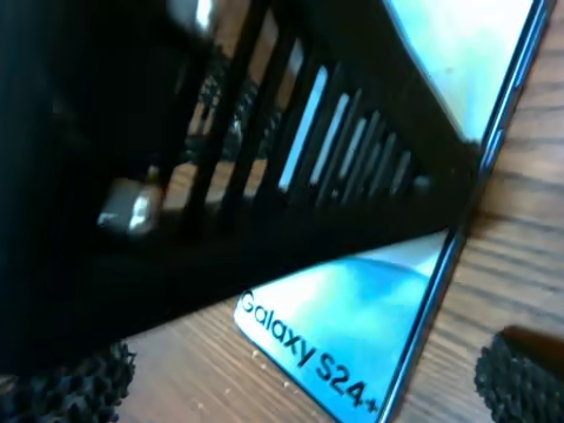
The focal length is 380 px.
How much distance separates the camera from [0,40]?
32 millimetres

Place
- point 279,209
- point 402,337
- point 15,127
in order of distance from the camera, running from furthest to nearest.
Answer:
point 402,337
point 279,209
point 15,127

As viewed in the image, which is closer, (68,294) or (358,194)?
(68,294)

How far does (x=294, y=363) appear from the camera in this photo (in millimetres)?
147

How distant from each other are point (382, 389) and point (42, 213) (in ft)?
0.372

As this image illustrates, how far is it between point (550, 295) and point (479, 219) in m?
0.025

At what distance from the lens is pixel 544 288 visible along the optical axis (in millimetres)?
89

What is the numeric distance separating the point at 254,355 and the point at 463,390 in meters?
0.089

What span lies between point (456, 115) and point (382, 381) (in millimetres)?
85

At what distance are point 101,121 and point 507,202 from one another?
0.096 m

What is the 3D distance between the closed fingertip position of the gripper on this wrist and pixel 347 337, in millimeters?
39

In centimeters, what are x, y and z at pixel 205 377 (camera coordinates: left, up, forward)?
(3.7, -8.1, 18.9)

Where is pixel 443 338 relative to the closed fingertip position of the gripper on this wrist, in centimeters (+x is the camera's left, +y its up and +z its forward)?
(-3.9, -0.2, 1.1)

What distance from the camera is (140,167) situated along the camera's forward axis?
0.043 meters

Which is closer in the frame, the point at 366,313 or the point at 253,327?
the point at 366,313

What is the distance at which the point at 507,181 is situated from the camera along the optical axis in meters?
0.096

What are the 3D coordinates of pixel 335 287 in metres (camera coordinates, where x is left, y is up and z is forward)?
(-0.019, -0.027, 0.134)

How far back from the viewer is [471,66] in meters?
0.104

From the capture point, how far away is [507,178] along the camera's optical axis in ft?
0.315

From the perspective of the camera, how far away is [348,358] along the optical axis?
0.129m

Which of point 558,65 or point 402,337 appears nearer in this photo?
point 558,65

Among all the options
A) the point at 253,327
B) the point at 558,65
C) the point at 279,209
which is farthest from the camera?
the point at 253,327

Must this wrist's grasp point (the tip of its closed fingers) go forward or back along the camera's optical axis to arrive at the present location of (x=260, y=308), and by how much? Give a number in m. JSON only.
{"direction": "forward", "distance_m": 0.067}

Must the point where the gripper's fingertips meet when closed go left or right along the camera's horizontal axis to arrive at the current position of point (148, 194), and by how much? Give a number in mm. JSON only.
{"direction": "left", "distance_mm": 23}

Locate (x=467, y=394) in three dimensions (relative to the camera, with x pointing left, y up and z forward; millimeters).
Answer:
(-51, -50, 101)

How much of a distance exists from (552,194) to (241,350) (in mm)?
135

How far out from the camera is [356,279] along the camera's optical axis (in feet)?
0.420
